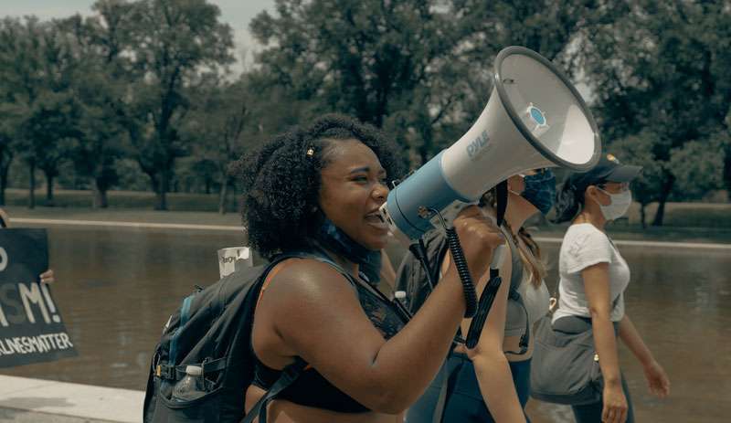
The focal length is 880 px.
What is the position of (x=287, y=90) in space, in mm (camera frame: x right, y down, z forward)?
(-4010, -6191, 45250)

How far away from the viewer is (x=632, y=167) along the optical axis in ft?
12.1

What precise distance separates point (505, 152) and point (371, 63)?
146ft

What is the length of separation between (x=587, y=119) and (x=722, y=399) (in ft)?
18.7

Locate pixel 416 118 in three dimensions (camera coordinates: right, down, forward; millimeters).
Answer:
(2440, -4483, 42406)

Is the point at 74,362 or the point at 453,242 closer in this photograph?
the point at 453,242

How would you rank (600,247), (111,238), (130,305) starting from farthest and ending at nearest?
(111,238), (130,305), (600,247)

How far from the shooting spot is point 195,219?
41.3 metres

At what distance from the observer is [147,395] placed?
88.9 inches

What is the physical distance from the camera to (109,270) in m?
16.2

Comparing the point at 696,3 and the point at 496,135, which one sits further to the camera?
the point at 696,3

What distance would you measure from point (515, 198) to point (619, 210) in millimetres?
929

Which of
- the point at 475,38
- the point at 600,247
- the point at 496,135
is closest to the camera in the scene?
the point at 496,135

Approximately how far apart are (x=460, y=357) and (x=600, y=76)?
132ft

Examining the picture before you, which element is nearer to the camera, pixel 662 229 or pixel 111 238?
pixel 111 238

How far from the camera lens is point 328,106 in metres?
44.5

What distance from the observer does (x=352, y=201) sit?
1999 millimetres

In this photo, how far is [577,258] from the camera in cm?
355

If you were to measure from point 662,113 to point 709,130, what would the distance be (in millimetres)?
2435

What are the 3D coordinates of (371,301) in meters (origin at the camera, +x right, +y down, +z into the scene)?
(0.01, 0.20, 1.96)

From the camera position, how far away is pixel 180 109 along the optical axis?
5956 centimetres

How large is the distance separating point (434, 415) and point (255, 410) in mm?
992

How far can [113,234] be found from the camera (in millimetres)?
29328
